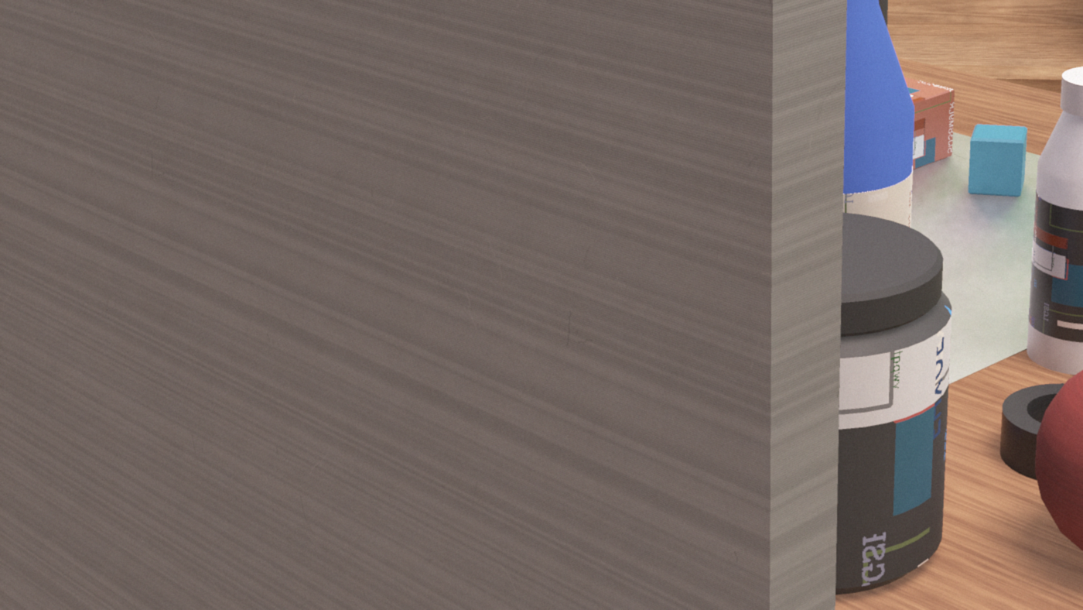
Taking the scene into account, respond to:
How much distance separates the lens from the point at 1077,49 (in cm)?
258.4

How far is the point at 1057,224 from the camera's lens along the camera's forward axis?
2.749 feet

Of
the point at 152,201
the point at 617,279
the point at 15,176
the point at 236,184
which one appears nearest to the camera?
the point at 617,279

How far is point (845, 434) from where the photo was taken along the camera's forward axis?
26.44 inches

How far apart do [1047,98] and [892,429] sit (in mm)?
592

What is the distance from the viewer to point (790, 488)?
0.396 meters

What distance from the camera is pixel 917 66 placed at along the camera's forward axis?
1.287 m

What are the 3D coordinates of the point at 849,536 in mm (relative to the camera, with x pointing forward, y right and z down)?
(686, 103, 77)

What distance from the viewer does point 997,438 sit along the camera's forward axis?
80.6cm

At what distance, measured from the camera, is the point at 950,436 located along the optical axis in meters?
0.809

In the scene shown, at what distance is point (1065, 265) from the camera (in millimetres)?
841

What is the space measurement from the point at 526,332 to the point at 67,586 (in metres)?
0.276

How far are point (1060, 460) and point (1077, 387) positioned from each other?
0.087ft

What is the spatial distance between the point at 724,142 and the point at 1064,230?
496mm

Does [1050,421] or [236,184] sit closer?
[236,184]

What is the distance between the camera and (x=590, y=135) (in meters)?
0.401

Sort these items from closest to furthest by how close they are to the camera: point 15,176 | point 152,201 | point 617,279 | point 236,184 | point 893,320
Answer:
1. point 617,279
2. point 236,184
3. point 152,201
4. point 15,176
5. point 893,320

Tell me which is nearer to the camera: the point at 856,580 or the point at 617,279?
the point at 617,279

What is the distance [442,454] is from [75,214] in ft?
0.527

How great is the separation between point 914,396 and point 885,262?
0.046 meters

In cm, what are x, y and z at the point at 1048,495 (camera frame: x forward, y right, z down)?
(69.8, 17.3, 6.5)

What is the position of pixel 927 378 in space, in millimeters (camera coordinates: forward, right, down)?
(678, 128, 24)

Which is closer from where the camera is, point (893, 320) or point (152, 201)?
point (152, 201)
